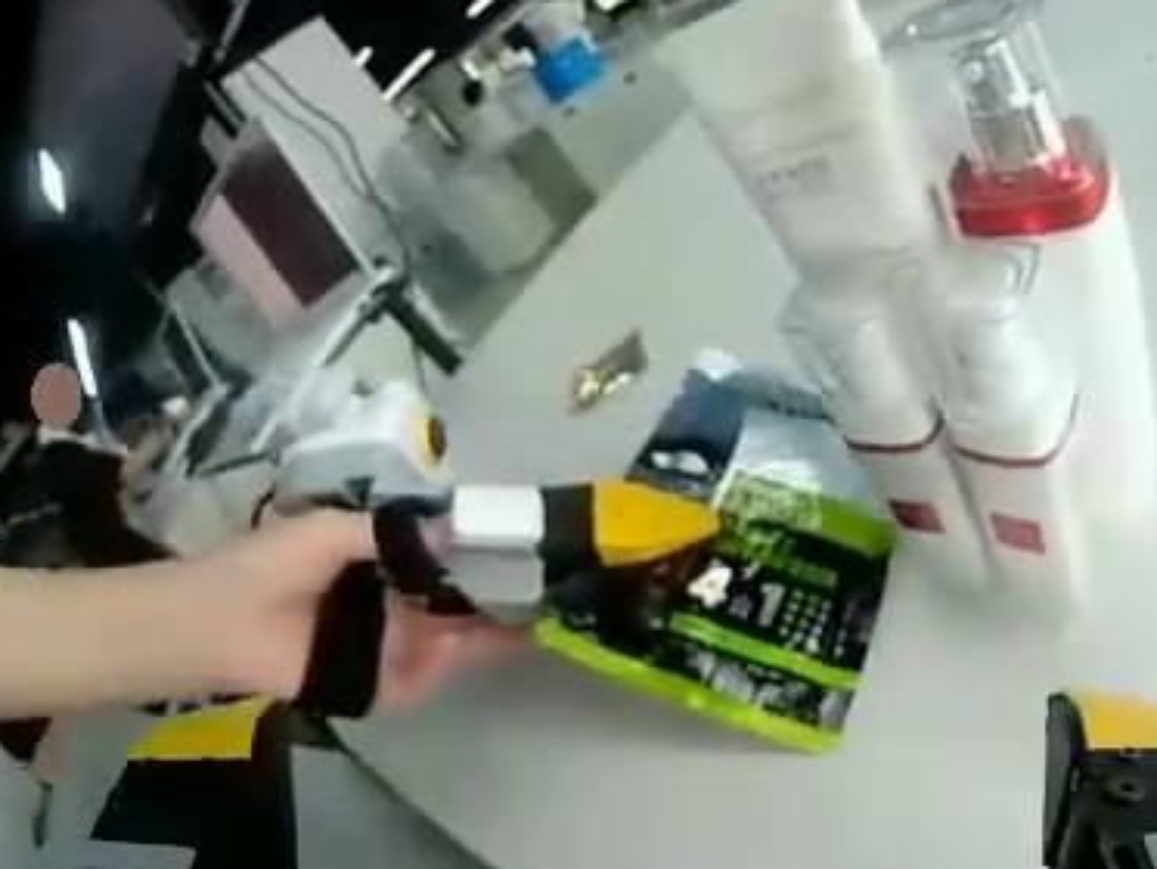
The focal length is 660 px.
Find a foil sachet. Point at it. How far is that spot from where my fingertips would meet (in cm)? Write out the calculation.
Where the fingertips would meet: pixel (718, 690), depth ≈ 12.8 cm
Foil sachet: pixel (603, 377), depth ≈ 48.2 cm
Forward = object depth − fingertip depth = 48.2 − 12.8 = 35.4 cm
Right of the fingertips ≈ -5.6 cm
Down from the fingertips ≈ -8.8 cm
Straight-line distance = √(forward² + right² + down²) = √(35.4² + (-5.6)² + (-8.8)²) = 36.9 cm
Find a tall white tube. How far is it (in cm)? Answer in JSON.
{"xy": [804, 110], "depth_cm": 14.1}
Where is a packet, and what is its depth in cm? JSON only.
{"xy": [752, 560], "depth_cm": 24.1}
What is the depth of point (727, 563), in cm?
24.2
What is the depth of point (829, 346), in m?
0.152
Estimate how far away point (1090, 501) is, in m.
0.162
